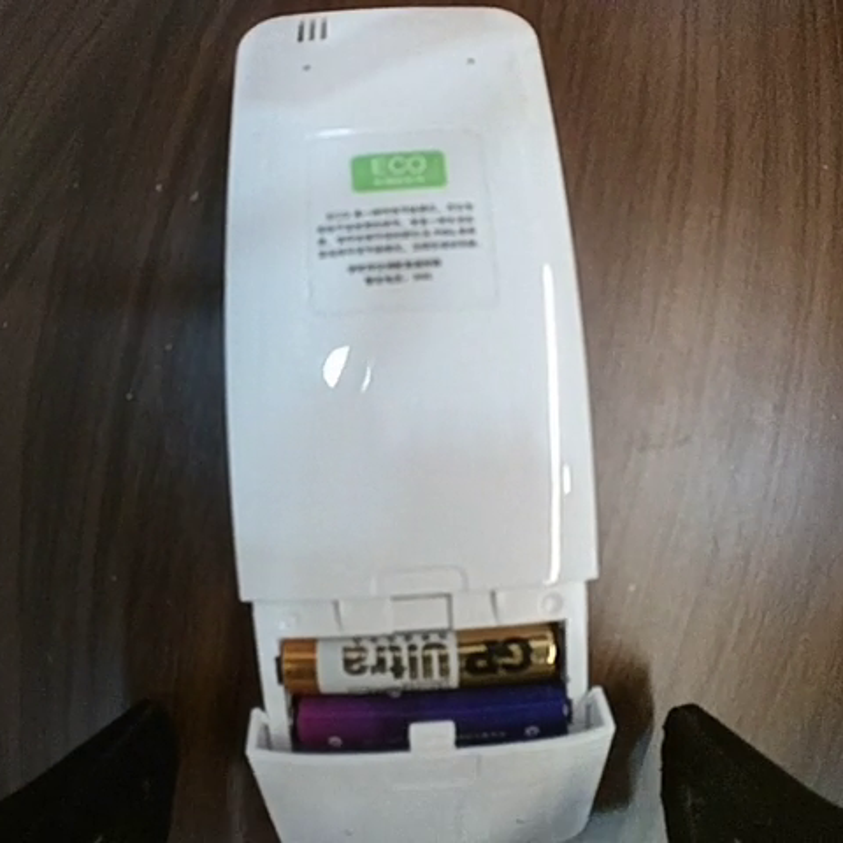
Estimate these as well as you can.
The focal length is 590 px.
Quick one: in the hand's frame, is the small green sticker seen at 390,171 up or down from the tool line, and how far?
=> Move 8.9 cm up.
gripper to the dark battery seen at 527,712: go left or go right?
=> The dark battery seen at 527,712? right.
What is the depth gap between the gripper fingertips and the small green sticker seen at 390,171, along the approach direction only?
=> About 3.2 cm along the axis.
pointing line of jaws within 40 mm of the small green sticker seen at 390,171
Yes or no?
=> No
